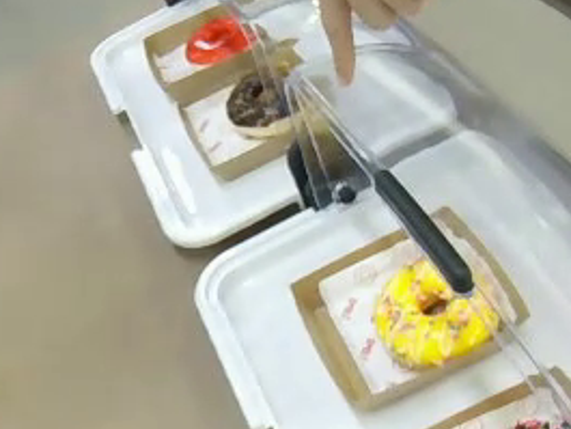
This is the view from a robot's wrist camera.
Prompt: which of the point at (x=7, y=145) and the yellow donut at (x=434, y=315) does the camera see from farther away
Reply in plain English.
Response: The point at (x=7, y=145) is the farther one.

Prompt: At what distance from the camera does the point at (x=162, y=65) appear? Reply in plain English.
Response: Somewhere near 96.5 centimeters.

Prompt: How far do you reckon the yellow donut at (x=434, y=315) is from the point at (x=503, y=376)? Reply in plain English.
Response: 6.7 centimeters

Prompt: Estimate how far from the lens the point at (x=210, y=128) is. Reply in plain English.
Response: 82.9 centimeters or so.

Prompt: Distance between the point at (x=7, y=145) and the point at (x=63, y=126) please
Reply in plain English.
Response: I'd say 8.9 centimeters.

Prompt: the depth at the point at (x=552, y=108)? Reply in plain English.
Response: Around 199.7 centimeters.

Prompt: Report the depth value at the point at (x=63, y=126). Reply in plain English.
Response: Around 96.8 centimeters.

